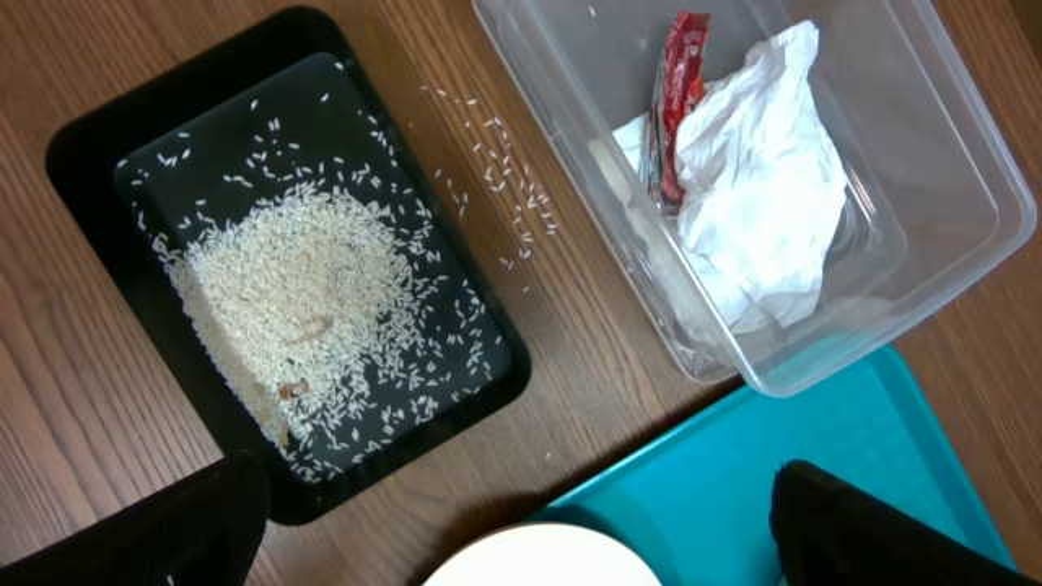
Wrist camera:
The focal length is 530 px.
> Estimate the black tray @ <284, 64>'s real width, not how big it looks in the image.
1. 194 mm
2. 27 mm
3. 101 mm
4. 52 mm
1. 194 mm
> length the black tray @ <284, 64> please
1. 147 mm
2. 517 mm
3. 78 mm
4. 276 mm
4. 276 mm
